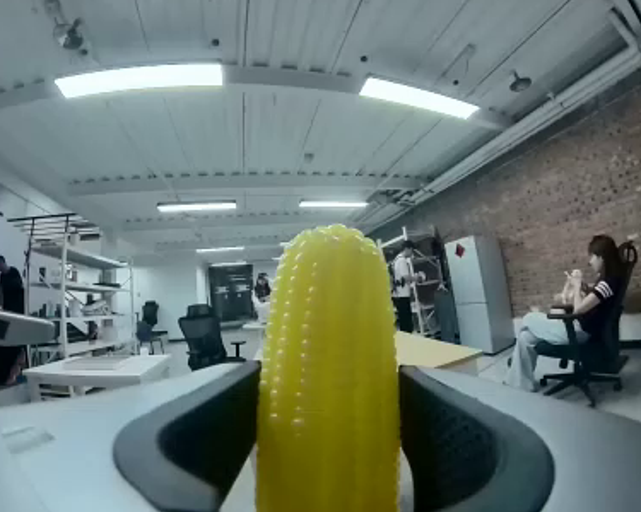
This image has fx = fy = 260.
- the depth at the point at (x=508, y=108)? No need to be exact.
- About 2.3 m.
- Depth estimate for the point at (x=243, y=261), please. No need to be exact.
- About 6.0 m.
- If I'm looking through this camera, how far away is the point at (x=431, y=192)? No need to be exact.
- About 3.9 m.
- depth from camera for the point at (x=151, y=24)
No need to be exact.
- About 1.1 m.
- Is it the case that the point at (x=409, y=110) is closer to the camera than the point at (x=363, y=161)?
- Yes.
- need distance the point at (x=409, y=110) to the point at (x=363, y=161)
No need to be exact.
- About 1.1 m.
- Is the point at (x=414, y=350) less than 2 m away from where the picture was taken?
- Yes.
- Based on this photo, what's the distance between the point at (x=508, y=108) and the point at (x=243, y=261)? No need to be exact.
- About 5.8 m.
